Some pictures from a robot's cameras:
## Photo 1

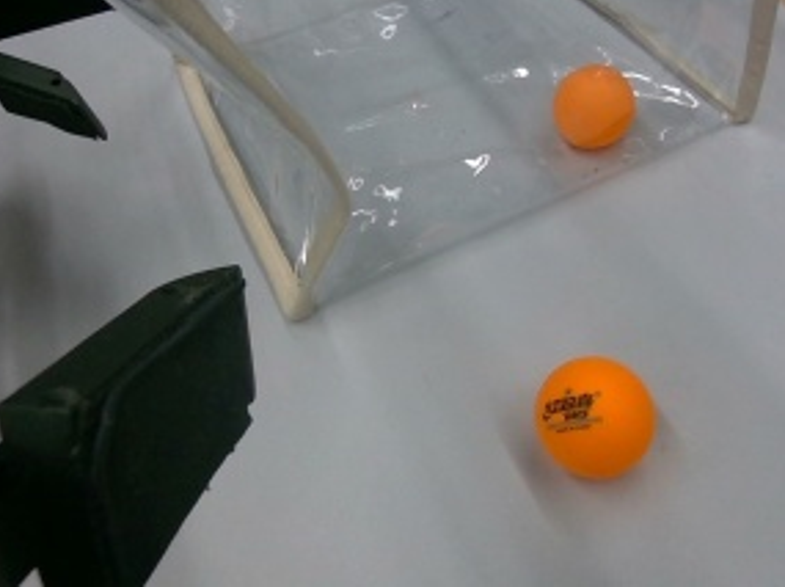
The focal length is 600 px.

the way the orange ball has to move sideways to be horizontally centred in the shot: left.
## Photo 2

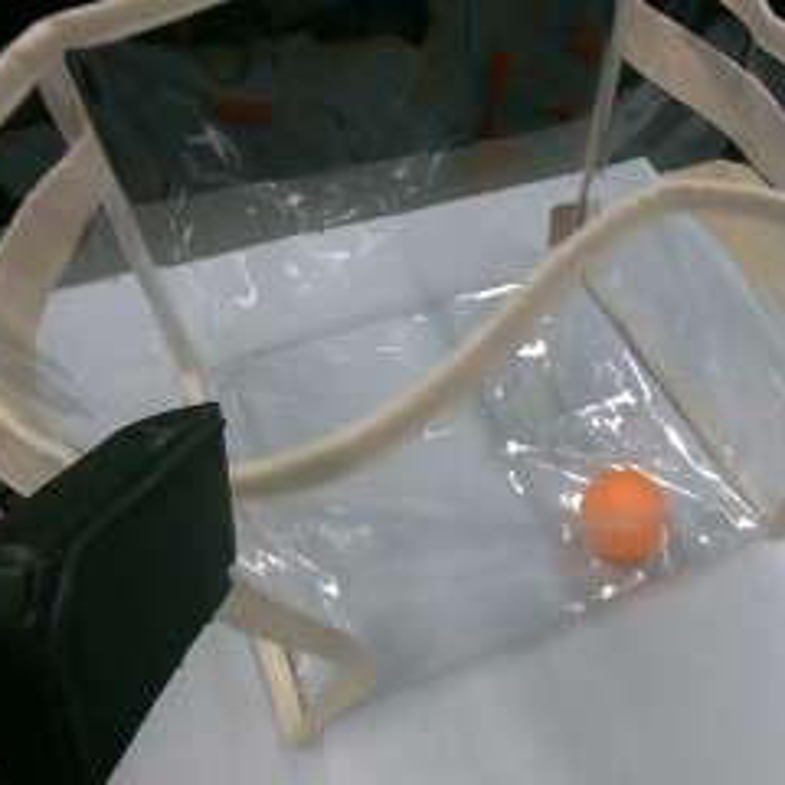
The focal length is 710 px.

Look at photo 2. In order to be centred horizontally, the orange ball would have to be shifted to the left.
